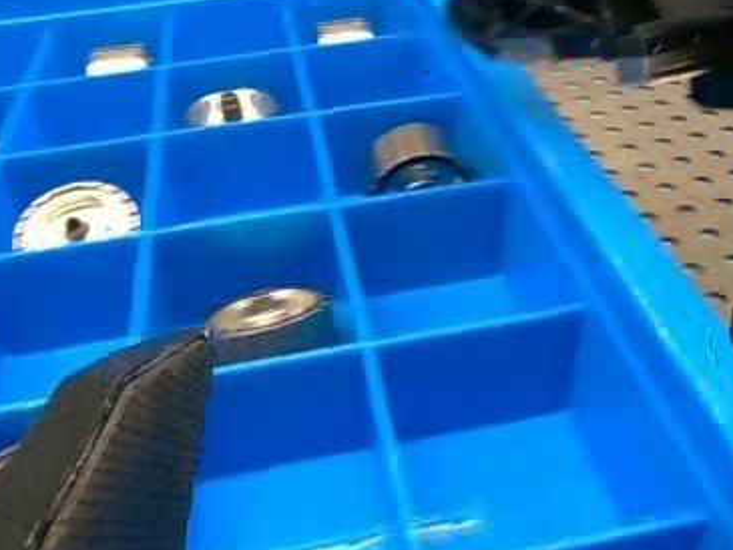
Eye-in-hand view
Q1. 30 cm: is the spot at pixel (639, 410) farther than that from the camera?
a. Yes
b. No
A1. b. No

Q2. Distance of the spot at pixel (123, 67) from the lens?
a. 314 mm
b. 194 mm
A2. a. 314 mm

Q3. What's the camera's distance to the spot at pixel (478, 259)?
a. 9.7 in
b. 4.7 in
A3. a. 9.7 in

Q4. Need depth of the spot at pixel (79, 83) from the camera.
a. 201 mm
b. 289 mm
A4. b. 289 mm

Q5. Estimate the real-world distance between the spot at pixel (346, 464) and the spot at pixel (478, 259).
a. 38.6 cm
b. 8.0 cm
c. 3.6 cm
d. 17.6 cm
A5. b. 8.0 cm

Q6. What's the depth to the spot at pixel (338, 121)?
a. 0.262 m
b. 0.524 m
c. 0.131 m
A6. a. 0.262 m

